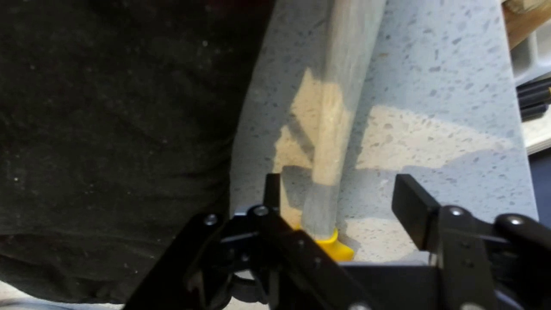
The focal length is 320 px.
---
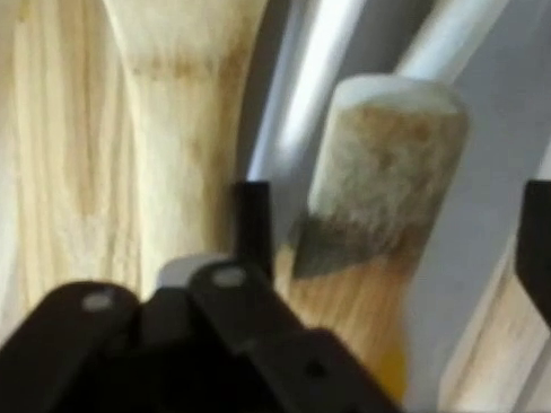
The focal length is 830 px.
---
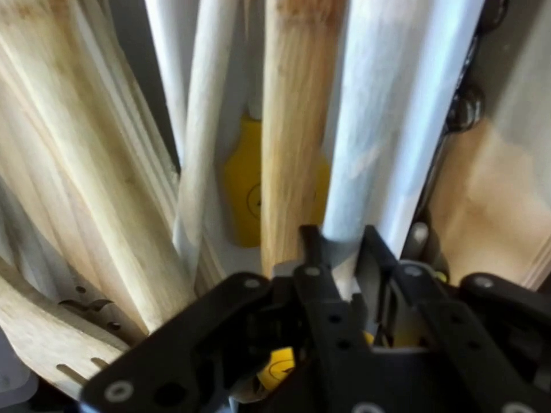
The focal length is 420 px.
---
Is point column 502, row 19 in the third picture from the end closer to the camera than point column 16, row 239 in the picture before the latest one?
Yes.
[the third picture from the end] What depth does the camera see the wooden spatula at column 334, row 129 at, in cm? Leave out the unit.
13.0
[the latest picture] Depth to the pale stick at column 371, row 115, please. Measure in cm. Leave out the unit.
14.7
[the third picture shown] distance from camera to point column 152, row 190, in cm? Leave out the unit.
15.1
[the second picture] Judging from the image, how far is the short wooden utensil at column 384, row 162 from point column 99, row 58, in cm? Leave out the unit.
6.1
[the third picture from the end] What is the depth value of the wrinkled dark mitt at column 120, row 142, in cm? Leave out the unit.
11.2
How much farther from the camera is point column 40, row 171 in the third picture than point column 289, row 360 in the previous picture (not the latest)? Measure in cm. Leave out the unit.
6.1
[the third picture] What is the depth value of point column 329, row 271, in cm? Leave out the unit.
12.8
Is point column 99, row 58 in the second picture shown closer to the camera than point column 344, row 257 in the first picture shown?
Yes.
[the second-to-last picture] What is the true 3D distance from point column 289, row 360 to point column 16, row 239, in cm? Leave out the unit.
10.5
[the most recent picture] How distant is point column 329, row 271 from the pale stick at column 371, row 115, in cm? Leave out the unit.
5.7
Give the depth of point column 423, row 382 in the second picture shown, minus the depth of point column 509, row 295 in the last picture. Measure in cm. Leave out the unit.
13.1
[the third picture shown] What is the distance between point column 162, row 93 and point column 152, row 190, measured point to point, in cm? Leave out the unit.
3.6
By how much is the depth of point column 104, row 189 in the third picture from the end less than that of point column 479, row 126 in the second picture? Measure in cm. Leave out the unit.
7.7
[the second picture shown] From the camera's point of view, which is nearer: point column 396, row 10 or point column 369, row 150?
point column 369, row 150
